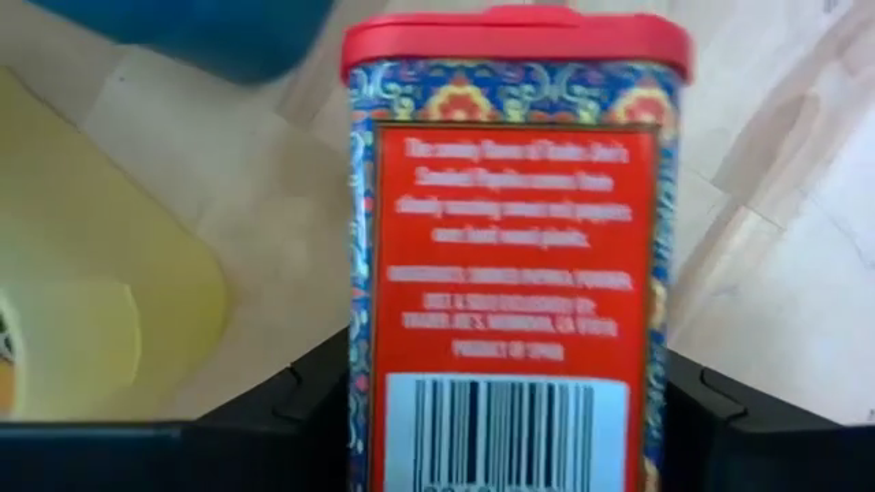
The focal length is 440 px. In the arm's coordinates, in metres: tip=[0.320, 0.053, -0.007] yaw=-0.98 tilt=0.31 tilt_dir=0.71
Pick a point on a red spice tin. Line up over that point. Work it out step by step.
Red spice tin: pixel (513, 205)
Going straight down, the gripper lands at: (482, 327)
Offset right in the picture: about 0.002 m
Offset up in the picture: about 0.026 m
Picture right, in the arm's axes = (cos(yaw), sin(yaw)) = (cos(-0.98), sin(-0.98)) = (0.557, -0.830)
Picture up, in the arm's axes = (-sin(yaw), cos(yaw)) = (0.830, 0.557)
Move = offset right * picture right + offset up * picture up = 0.002 * (0.557, -0.830) + 0.026 * (0.830, 0.557) = (0.023, 0.013) m
Goal = tip + move = (0.320, 0.053) + (0.023, 0.013) = (0.343, 0.066) m
Length of the move = sqrt(0.023^2 + 0.013^2) = 0.026 m
Lined up before the move (within 0.02 m)? 0.026 >= 0.02, so no
